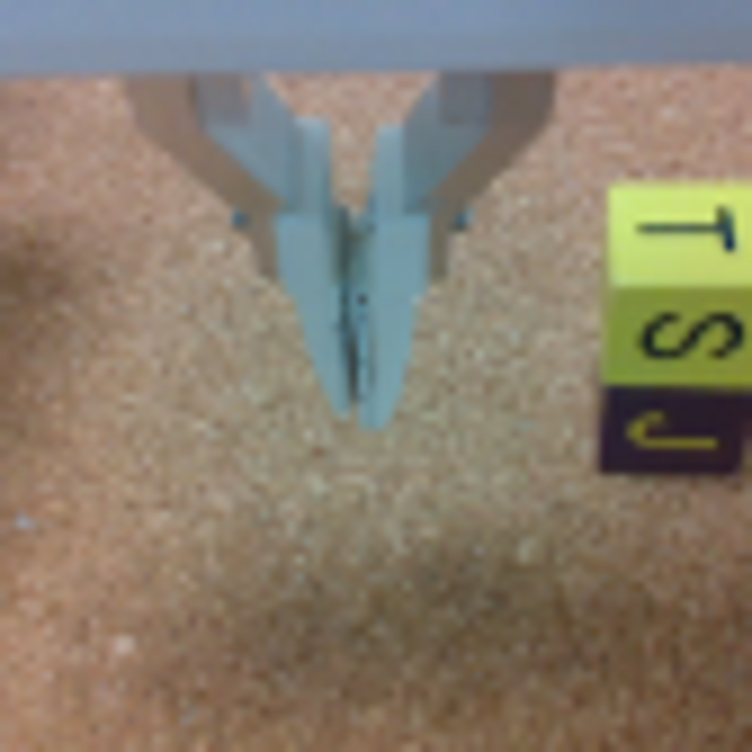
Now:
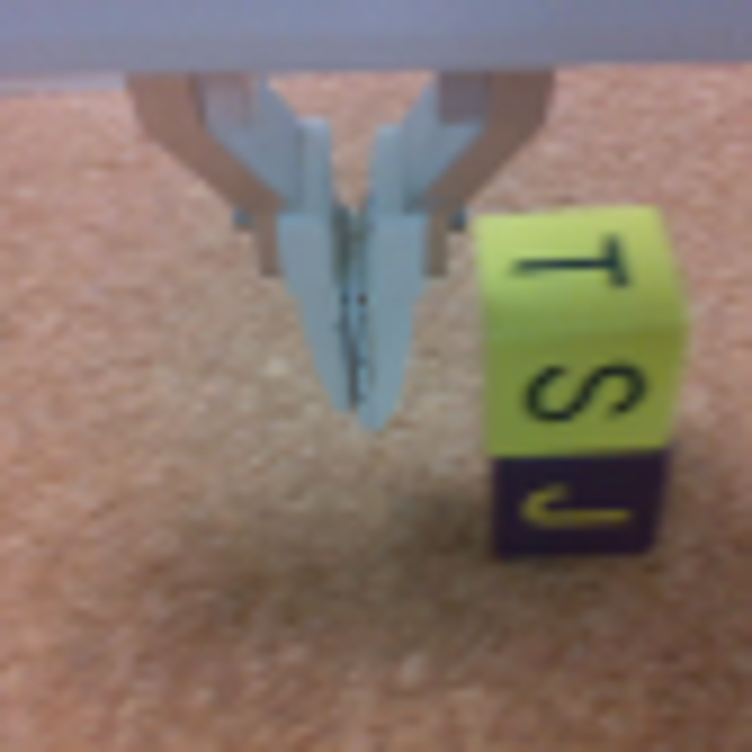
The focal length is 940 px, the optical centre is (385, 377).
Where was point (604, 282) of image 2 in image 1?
[716, 244]
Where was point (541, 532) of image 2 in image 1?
[642, 453]
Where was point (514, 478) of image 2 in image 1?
[624, 405]
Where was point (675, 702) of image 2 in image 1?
[749, 594]
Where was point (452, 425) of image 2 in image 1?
[564, 361]
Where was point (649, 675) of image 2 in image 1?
[727, 572]
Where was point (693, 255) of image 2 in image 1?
out of view
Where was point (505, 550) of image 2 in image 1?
[609, 467]
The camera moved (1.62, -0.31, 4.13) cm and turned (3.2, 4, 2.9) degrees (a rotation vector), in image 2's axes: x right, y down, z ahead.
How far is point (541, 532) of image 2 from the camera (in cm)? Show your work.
In image 1: (642, 453)
Lens distortion: small
Without the rotation = (642, 453) rotated by (-3.2, -4, -2.9) degrees = (579, 493)
Shift in y = 493 − 532 = -39 px
Pixels from centre = 493 − 377 = 116 px
Depth = (focal length × move down − pixels from centre × move ahead) / shift = (940 × (-0.31) − 116 × 4.13) / (-39) = (-291.4 − 479.08) / (-39) = -770.48 / (-39) = 19.8 cm
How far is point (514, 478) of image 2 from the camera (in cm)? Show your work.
In image 1: (624, 405)
Lens distortion: small
Without the rotation = (624, 405) rotated by (-3.2, -4, -2.9) degrees = (558, 447)
Shift in x = 558 − 514 = 44 px
Pixels from centre = 558 − 385 = 173 px
Depth = (focal length × move right − pixels from centre × move ahead) / shift = (940 × 1.62 − 173 × 4.13) / 44 = (1522.8 − 714.49) / 44 = 808.31 / 44 = 18.4 cm
